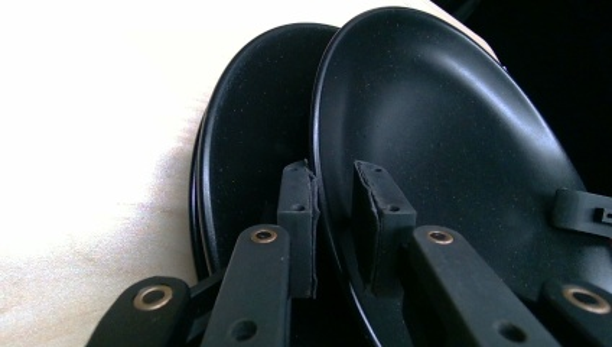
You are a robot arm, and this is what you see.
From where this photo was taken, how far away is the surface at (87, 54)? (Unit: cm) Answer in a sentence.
The camera is 12.4 centimetres from the surface at (87, 54).
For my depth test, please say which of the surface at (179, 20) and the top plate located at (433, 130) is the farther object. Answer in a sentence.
The top plate located at (433, 130) is farther.
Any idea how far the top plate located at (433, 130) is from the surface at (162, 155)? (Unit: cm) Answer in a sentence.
They're about 15.4 centimetres apart.
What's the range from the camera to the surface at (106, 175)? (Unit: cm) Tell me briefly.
Looks like 11.0 centimetres.
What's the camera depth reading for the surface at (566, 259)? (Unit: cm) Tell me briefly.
18.5 centimetres or so.
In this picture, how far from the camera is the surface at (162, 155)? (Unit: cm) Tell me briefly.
Somewhere near 12.5 centimetres.
